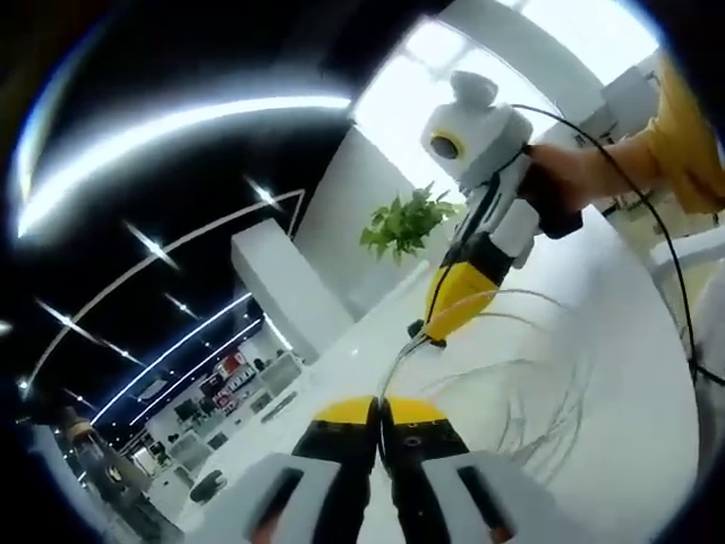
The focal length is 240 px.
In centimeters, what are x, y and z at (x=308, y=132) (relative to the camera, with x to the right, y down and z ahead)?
(-76.8, -179.9, 230.0)

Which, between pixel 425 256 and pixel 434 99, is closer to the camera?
pixel 425 256

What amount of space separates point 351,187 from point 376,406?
2996mm

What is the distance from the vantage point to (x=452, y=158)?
0.16 metres

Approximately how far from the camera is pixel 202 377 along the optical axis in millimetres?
3840

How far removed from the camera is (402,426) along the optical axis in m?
0.08

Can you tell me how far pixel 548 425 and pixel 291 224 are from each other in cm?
395.2

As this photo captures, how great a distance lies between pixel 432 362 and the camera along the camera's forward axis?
0.824 feet

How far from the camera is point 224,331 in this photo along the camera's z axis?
173.65 inches

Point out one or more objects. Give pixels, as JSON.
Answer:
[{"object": "thin white earphone wire", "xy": [555, 430]}]

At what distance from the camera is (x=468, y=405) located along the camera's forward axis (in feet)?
0.49

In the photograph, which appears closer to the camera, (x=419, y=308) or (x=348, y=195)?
(x=419, y=308)

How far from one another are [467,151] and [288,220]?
3787 millimetres

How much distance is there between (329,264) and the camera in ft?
12.04

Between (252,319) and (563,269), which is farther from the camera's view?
(252,319)

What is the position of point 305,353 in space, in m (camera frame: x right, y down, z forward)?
(-0.852, 0.822, 2.791)

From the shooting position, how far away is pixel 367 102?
2.12m

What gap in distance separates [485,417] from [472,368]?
0.06 metres
